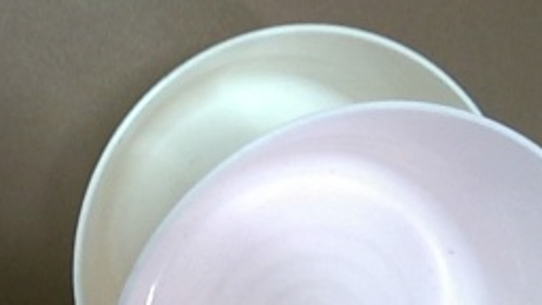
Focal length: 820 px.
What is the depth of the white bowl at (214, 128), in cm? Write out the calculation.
Real span ≈ 10.8 cm
Opposite edges: (74, 247), (399, 45)
Span in the image = √((399 - 74)² + (247 - 45)²) = 383 px
Distance from the camera = focal length × real span / span in the image = 820 × 10.8 / 383 = 23.1 cm
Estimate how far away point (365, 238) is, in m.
0.191
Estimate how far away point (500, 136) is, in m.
0.161
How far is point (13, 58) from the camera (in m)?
0.231
